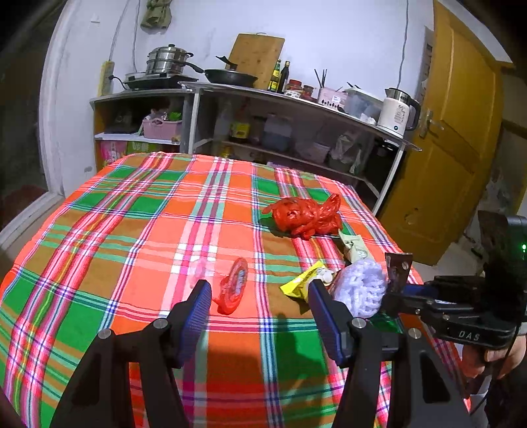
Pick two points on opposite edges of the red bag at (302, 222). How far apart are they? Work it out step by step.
Actual size ≈ 5.4 cm
Edges: (301, 198), (304, 239)
Size in the image = √((304 − 301)² + (239 − 198)²) = 41 px
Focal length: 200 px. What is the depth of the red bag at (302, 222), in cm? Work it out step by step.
Depth = focal length × actual size ÷ size in the image = 200 × 5.4 ÷ 41 = 26.3 cm
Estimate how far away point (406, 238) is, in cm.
112.0
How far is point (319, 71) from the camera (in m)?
0.798
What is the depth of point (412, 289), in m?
0.150
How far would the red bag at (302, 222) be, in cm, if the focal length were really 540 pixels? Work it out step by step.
Depth = focal length × actual size ÷ size in the image = 540 × 5.4 ÷ 41 = 71.1 cm
